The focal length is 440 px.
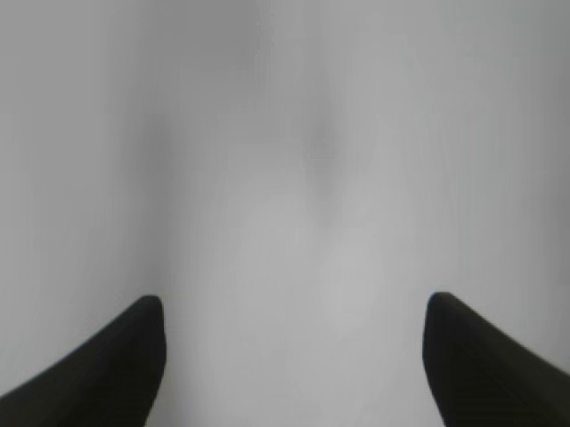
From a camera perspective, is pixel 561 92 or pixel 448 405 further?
pixel 561 92

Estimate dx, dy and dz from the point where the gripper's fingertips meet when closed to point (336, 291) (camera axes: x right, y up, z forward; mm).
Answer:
(38, -38, 227)

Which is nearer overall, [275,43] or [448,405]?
[448,405]

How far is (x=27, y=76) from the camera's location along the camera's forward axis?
34.3cm

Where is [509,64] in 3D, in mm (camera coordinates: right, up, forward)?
(163, 98, 322)

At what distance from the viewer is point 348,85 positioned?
33.0cm

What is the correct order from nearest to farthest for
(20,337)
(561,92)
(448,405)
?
(448,405)
(561,92)
(20,337)

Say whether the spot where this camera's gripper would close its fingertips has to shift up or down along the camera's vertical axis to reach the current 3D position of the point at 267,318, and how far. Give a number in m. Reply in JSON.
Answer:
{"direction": "down", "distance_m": 0.060}

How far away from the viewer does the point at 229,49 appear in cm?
33.2

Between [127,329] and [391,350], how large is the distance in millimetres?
294

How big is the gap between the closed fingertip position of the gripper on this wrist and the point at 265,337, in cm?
24.8

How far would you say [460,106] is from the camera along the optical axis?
0.327 meters

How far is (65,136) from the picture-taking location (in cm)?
34.6

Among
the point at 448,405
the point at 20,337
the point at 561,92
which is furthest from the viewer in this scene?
the point at 20,337

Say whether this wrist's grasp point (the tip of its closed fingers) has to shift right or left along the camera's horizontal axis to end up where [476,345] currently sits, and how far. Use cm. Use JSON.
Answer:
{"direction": "right", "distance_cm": 3.7}

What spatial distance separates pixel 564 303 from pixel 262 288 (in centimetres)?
23.2

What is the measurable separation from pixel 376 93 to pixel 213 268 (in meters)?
0.185

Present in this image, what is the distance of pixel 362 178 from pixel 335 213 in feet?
0.113

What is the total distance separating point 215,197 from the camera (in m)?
0.344

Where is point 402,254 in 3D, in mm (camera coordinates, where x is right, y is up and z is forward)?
(91, -43, 341)

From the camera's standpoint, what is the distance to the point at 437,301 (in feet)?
0.366

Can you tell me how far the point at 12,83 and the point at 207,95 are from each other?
0.153 meters

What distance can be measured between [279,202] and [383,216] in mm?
81

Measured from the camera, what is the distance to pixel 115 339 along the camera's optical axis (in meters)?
0.093

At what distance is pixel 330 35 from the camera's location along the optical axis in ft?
1.072

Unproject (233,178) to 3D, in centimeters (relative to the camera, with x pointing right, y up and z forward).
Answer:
(-4.0, 1.6, 34.2)
